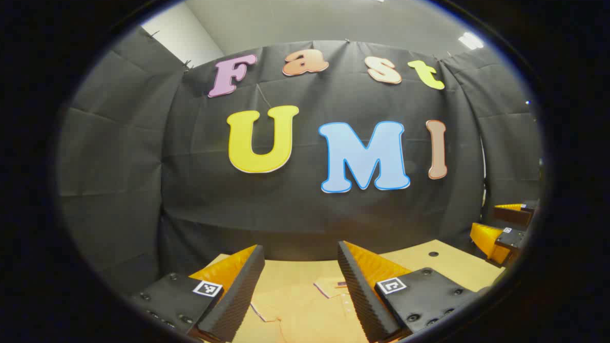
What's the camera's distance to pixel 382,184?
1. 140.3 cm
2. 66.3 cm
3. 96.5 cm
2
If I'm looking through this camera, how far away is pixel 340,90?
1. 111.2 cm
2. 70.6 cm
2
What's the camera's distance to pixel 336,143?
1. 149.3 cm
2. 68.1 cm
2
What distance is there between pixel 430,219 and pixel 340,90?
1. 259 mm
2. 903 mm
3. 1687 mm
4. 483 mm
2
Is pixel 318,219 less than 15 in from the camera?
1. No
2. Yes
1
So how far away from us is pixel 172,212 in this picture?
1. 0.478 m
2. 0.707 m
2
